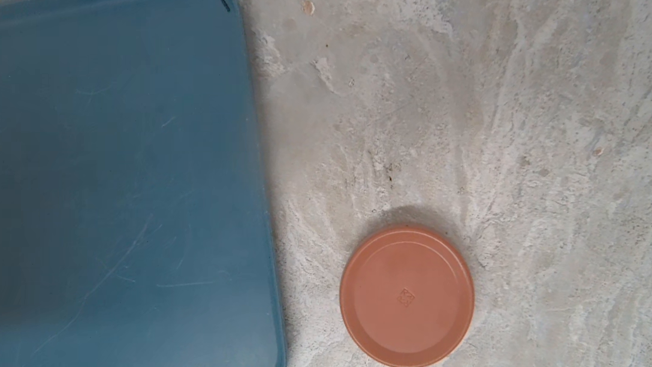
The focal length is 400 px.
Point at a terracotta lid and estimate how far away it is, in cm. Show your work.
Position in the image: (407, 282)
Opposite edges: (340, 297), (473, 297)
Apparent size = 473 − 340 = 133 px
Physical size ≈ 8.1 cm
Distance from the camera = focal length × physical size / apparent size = 400 × 8.1 / 133 = 24.4 cm
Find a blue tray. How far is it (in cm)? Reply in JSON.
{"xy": [35, 152], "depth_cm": 27.7}
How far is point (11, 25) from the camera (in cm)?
27.8
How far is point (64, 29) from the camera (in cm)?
27.5
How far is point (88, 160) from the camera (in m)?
0.27
